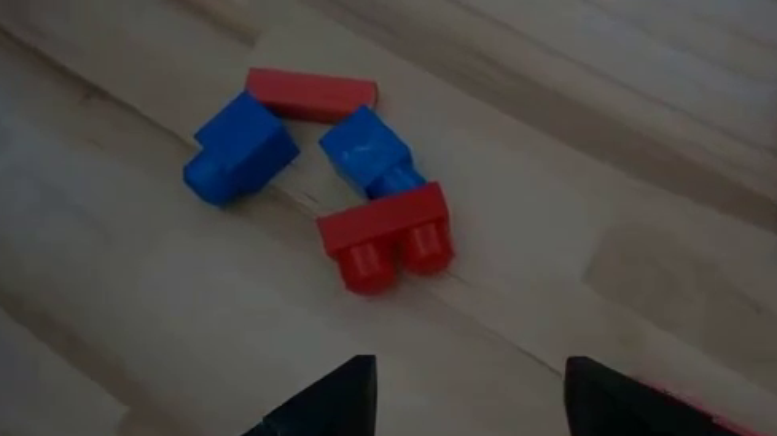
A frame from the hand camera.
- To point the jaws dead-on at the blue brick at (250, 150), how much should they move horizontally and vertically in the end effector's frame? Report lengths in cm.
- left 10.3 centimeters, up 2.8 centimeters
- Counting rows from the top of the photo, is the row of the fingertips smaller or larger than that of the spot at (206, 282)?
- larger
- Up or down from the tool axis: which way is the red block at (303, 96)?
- up
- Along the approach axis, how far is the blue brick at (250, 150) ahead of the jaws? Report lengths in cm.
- 18.3 centimeters
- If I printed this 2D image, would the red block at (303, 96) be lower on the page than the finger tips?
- no
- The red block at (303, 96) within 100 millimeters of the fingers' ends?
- no
